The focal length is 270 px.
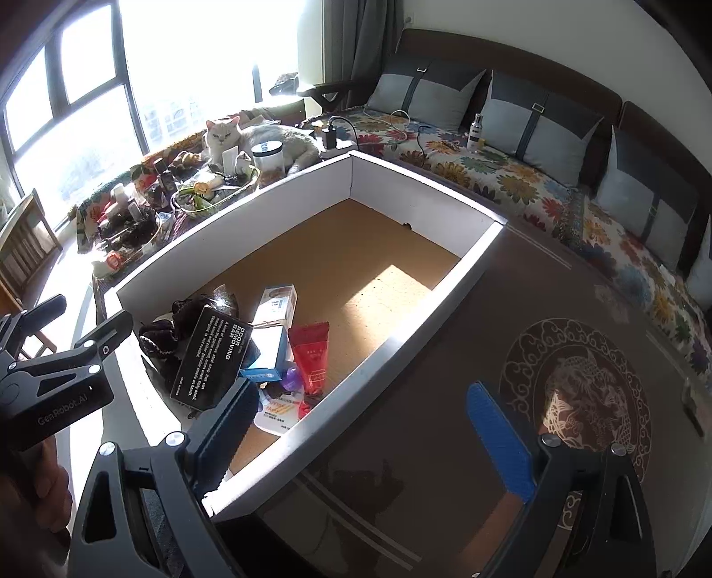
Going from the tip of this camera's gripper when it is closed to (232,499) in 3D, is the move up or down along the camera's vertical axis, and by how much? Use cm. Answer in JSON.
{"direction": "down", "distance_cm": 9.9}

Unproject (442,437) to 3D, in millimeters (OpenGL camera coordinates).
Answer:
(89, -145, -265)

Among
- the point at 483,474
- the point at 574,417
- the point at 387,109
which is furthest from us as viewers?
the point at 387,109

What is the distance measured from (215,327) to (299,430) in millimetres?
135

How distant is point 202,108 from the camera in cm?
201.7

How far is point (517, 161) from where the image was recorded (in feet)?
3.04

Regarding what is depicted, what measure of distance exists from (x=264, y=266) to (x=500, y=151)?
3.799 feet

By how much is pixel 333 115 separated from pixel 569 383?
1.46 meters

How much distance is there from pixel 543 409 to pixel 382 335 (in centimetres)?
23.8

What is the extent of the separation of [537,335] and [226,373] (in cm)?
40.7

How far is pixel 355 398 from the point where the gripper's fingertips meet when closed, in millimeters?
77

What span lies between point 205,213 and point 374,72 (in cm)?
144.3

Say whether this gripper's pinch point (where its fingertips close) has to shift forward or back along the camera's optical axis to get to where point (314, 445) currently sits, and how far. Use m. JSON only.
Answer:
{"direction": "forward", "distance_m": 0.084}

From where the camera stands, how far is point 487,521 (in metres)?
0.20

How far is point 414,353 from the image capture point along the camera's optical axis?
1.019 ft

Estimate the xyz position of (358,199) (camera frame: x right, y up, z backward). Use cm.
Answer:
(-0.3, 20.8, -51.0)

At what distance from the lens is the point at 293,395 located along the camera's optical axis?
0.895 ft

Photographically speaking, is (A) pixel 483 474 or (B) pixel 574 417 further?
(B) pixel 574 417

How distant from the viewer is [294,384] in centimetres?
26.4

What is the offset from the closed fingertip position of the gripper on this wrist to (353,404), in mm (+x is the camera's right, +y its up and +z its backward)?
(-7, -47, -91)

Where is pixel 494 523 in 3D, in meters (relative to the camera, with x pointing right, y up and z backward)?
(0.145, -0.237, -0.199)

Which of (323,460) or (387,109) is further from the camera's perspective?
(387,109)

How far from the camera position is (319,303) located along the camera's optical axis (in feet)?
1.20

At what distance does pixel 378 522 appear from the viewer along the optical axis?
0.689 ft

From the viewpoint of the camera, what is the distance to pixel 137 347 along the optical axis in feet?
0.77

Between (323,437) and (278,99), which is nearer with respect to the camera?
(323,437)

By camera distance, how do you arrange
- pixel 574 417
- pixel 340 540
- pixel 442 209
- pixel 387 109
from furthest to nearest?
1. pixel 387 109
2. pixel 442 209
3. pixel 574 417
4. pixel 340 540
